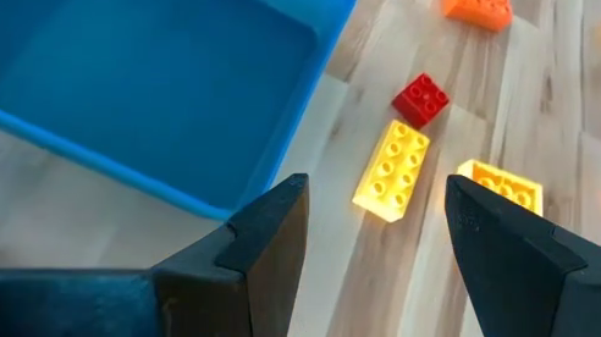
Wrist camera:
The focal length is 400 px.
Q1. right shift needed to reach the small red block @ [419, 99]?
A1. Yes

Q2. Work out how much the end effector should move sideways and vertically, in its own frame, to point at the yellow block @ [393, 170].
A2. Go 2.0 centimetres right and 6.4 centimetres down.

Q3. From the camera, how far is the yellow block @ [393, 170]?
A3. Its depth is about 26.8 centimetres.

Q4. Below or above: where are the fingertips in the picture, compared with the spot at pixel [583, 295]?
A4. In the picture, the fingertips are above the spot at pixel [583, 295].

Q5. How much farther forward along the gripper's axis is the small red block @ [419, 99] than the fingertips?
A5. Roughly 19.4 centimetres ahead of the tips.

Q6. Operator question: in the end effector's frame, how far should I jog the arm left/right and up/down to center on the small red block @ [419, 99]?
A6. Go 4.3 centimetres right and 2.9 centimetres down.

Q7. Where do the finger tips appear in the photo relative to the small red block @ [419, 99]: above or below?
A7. In the photo, the finger tips are below the small red block @ [419, 99].

